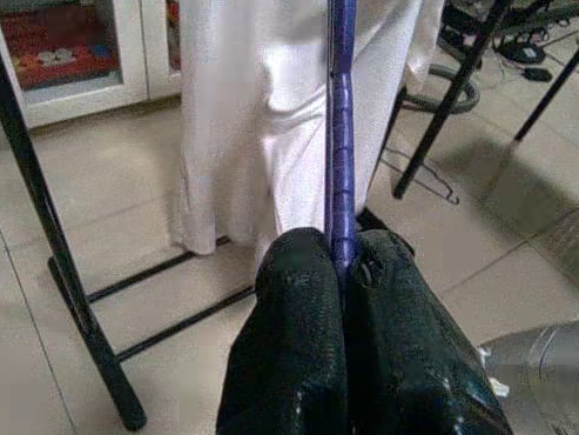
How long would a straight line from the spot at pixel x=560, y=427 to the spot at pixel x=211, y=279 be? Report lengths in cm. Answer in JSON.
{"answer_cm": 73.4}
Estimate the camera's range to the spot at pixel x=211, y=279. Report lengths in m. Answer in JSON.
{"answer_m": 0.987}
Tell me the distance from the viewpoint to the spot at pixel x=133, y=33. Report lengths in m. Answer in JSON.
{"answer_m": 1.157}
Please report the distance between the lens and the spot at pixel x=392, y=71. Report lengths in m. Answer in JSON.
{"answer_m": 0.640}
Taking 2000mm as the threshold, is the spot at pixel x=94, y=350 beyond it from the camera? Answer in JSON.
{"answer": false}
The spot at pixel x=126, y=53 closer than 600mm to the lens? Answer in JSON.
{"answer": false}
